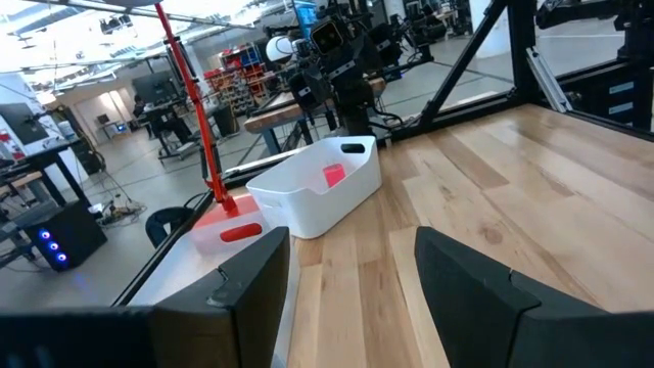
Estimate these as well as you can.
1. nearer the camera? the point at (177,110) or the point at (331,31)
point at (331,31)
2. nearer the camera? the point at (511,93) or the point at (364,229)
point at (364,229)
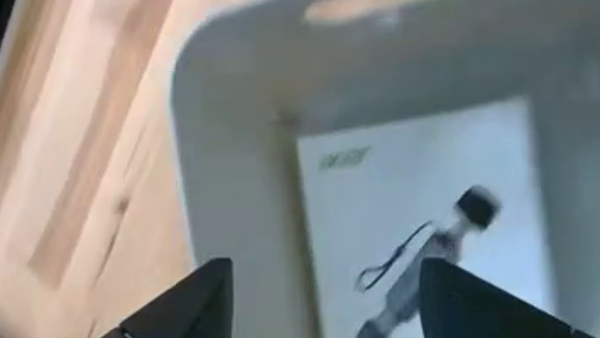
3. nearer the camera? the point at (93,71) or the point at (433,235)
point at (433,235)
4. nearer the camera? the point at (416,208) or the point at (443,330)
point at (443,330)
